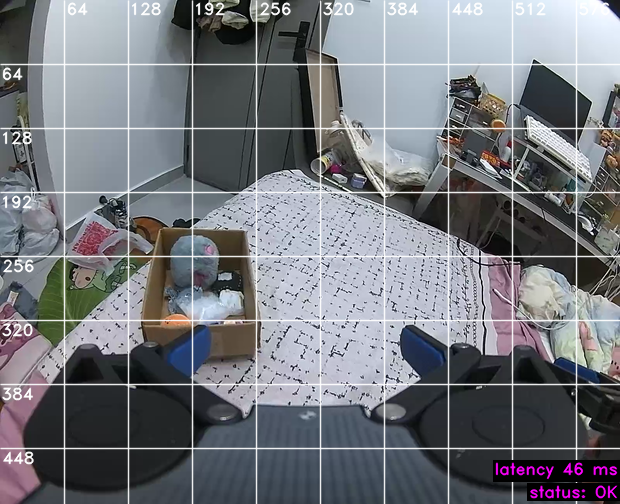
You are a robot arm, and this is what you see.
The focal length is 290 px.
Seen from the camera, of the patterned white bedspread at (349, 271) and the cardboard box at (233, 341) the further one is the patterned white bedspread.
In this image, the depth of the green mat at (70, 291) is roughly 86.1 centimetres.
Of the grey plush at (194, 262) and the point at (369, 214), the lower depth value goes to the grey plush at (194, 262).
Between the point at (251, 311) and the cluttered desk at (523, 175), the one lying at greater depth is the cluttered desk at (523, 175).
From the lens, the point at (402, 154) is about 107.8 centimetres away.
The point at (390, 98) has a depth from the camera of 107.1 centimetres.
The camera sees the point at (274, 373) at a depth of 39.5 centimetres.
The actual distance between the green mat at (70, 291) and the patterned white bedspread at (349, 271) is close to 107.4 centimetres.
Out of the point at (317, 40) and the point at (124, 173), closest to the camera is the point at (317, 40).
